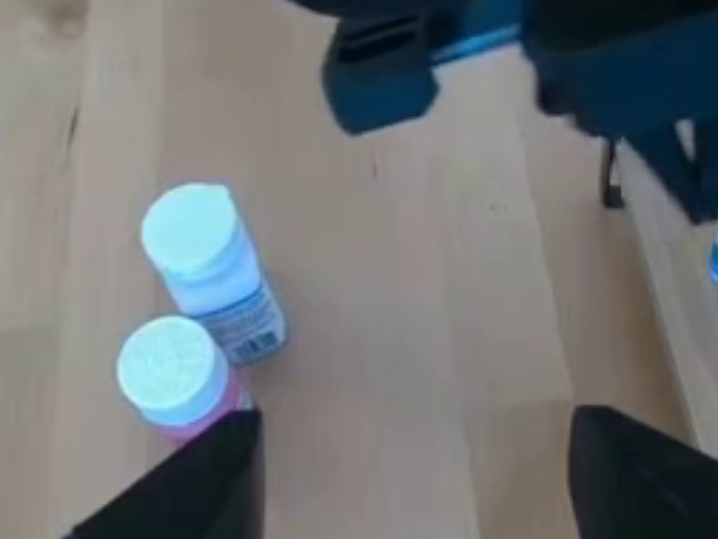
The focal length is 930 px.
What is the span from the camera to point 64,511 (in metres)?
0.396

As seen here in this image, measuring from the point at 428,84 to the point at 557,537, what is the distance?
0.194m

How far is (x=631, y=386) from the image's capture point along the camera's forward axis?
0.380 metres

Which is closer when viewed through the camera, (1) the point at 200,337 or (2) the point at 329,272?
(1) the point at 200,337

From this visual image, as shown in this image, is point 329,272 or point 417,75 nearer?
point 417,75

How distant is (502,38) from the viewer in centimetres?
25.4

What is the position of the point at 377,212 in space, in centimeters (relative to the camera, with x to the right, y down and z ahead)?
(0.9, -2.7, 44.9)

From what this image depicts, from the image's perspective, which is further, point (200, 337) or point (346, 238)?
point (346, 238)

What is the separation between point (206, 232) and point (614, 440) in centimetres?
28.1

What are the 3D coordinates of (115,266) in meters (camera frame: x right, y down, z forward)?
(-0.122, -0.001, 0.459)

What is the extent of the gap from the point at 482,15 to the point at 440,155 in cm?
21.2

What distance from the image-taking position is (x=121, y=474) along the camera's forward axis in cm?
40.0

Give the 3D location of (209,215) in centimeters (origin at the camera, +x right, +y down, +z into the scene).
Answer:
(-5.9, -2.1, 36.3)

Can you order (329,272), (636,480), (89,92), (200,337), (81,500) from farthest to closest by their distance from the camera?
(89,92), (329,272), (81,500), (200,337), (636,480)

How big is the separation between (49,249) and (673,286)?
0.303 metres

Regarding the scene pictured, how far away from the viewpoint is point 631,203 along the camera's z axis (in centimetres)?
37.7

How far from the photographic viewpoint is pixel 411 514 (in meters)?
0.369

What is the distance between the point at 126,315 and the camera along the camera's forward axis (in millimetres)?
443

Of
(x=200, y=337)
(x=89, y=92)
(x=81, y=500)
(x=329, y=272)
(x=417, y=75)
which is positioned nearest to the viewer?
(x=417, y=75)

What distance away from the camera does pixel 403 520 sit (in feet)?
1.207

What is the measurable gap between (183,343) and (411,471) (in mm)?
109

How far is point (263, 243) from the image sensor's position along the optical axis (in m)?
0.450

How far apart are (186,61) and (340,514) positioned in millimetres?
279
